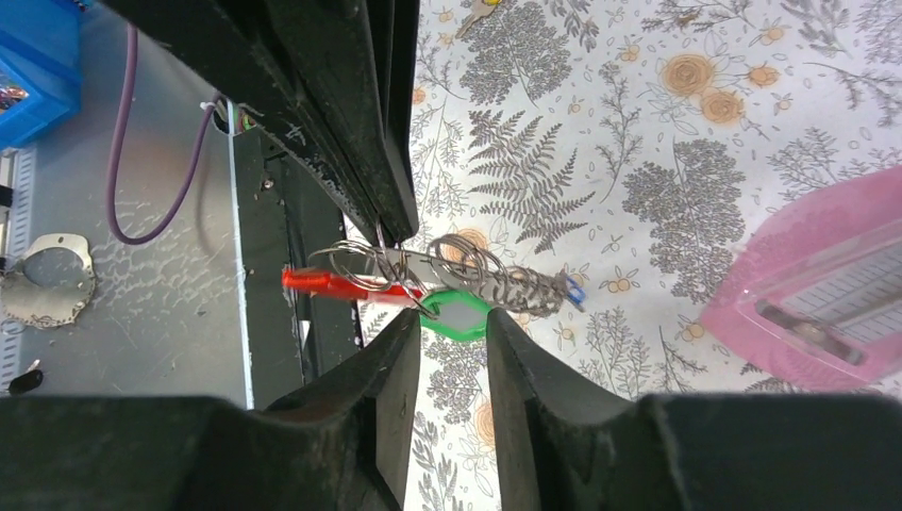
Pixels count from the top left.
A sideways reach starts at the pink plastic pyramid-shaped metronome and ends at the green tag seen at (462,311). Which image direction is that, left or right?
left
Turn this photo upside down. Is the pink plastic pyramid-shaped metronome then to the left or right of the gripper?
left
